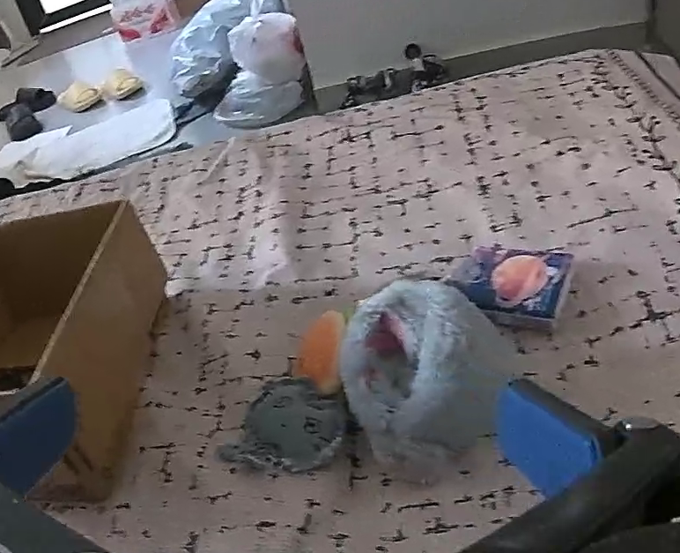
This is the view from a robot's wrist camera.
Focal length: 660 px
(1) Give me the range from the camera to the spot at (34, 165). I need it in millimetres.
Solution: roughly 1802 millimetres
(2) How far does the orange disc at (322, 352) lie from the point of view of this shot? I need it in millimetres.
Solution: roughly 390 millimetres
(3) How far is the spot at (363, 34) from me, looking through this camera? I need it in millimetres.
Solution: roughly 1542 millimetres
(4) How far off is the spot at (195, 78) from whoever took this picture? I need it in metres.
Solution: roughly 1.681 metres
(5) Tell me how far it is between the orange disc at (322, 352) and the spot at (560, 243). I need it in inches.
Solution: roughly 7.3 inches
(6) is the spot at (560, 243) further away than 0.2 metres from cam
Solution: yes
